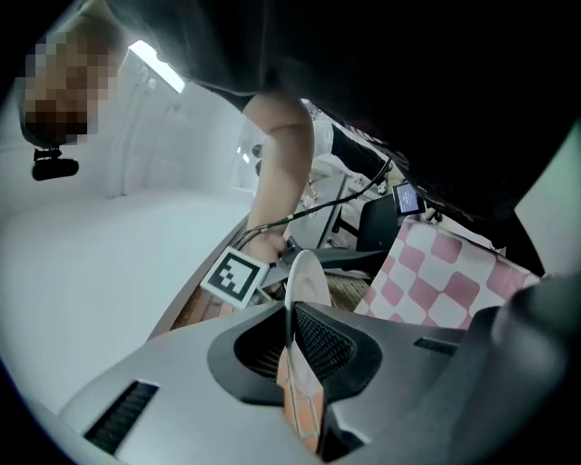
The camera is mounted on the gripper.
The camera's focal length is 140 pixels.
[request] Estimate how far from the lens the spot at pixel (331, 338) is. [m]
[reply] 0.063 m
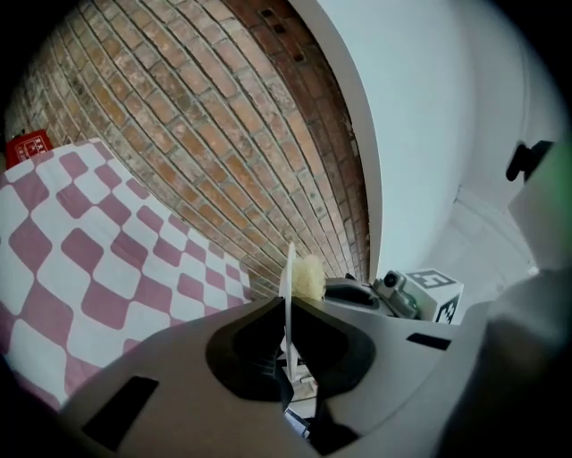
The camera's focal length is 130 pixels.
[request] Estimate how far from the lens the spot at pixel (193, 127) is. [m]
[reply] 0.284 m
